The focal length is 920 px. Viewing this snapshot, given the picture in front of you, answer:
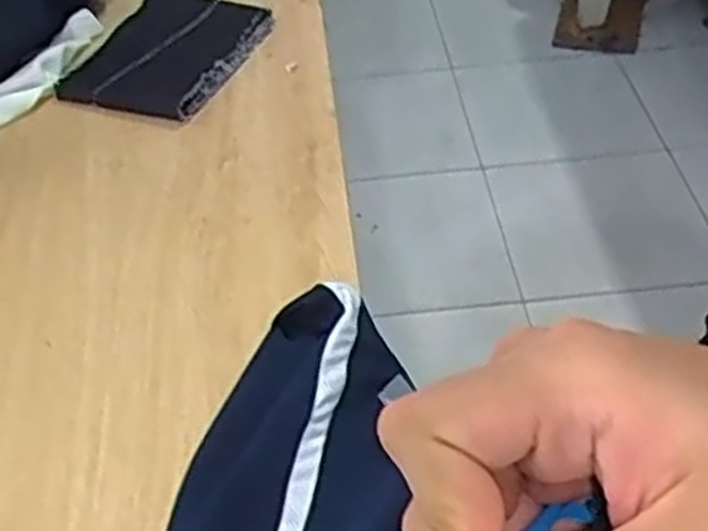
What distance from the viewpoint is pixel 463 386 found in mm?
220

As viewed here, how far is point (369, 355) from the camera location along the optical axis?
555 mm

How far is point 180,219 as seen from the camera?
682 millimetres

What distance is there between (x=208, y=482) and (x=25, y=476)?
115 mm

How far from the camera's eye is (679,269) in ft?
5.790

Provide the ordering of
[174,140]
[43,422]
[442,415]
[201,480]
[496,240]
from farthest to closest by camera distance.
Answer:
[496,240] → [174,140] → [43,422] → [201,480] → [442,415]

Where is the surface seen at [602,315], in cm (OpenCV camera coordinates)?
(46.7, 9.3, 171.8)

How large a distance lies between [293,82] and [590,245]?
115.1 centimetres

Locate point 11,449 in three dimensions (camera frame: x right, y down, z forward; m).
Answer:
(-0.204, 0.110, 0.541)

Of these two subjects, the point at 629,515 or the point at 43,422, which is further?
the point at 43,422

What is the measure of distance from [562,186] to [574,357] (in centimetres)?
177.8

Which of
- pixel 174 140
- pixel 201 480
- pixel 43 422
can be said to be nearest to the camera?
pixel 201 480

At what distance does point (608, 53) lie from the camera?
229.6 cm

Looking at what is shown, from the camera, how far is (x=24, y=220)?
68.8 centimetres

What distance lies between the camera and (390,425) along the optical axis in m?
0.220

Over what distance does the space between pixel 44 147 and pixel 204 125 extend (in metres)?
0.134

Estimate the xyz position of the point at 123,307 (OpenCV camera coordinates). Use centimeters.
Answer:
(-15.7, 2.9, 62.1)

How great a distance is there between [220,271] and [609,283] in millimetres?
1269

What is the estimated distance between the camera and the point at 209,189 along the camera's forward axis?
70.5 cm

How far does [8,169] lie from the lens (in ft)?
2.432

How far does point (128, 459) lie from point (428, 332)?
47.28 inches

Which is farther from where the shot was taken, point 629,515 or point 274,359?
point 274,359

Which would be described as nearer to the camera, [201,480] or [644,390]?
[644,390]
